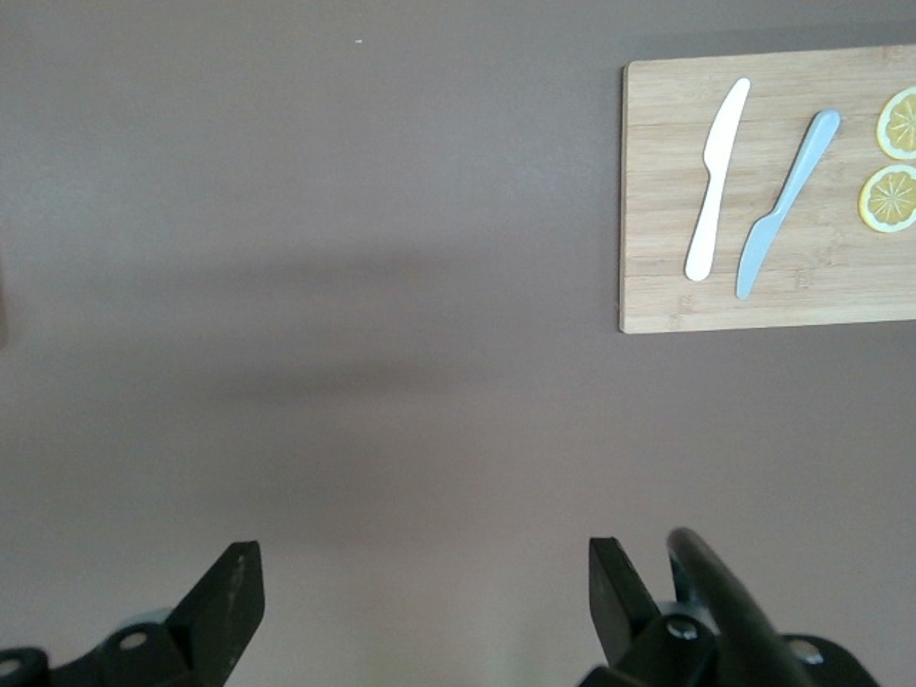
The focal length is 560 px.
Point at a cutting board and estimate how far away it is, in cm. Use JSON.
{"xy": [832, 271], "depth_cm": 50.8}
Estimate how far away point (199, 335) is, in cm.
53.2
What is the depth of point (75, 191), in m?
0.500
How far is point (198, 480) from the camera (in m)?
0.569
